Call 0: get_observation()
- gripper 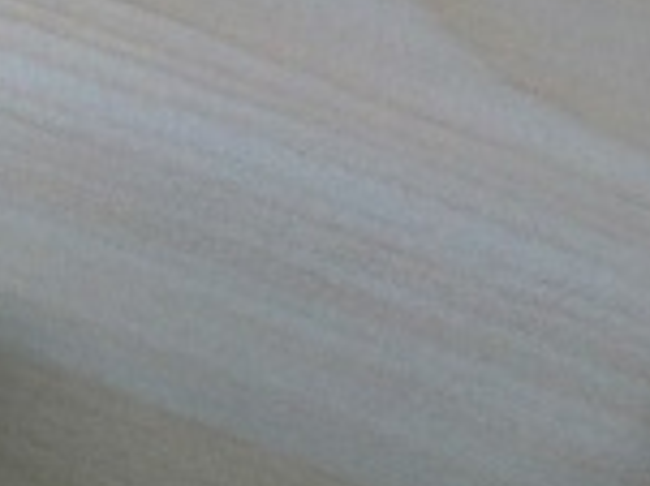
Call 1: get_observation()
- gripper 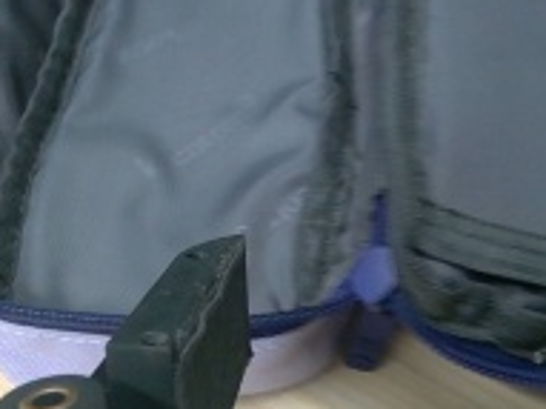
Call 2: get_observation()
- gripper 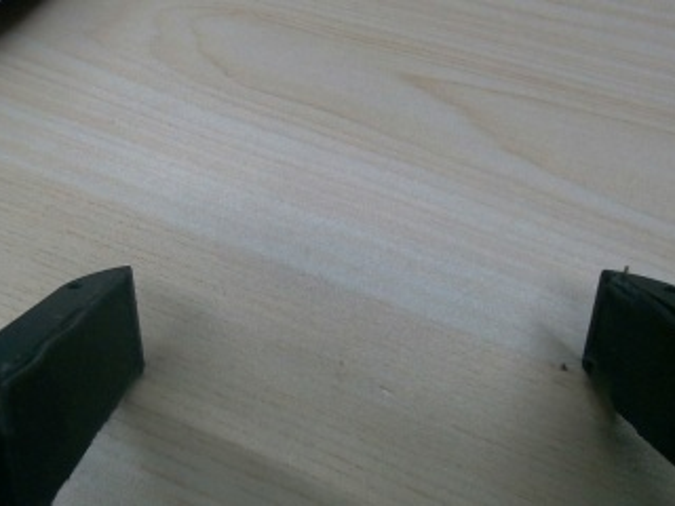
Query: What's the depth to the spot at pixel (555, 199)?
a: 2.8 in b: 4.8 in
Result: b
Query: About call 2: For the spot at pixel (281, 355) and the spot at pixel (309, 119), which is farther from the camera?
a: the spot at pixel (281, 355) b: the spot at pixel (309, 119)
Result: b
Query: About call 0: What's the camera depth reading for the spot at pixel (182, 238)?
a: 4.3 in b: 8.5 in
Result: a
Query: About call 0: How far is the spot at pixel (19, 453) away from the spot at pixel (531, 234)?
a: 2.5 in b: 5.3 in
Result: a
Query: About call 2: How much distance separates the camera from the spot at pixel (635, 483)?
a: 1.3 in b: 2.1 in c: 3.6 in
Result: c
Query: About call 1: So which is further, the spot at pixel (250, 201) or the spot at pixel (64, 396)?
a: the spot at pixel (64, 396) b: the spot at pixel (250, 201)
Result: b
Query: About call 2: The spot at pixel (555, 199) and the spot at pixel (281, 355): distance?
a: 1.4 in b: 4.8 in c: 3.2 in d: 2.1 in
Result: c
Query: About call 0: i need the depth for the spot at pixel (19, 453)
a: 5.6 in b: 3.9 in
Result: b
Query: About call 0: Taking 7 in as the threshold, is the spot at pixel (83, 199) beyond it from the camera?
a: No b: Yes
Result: a
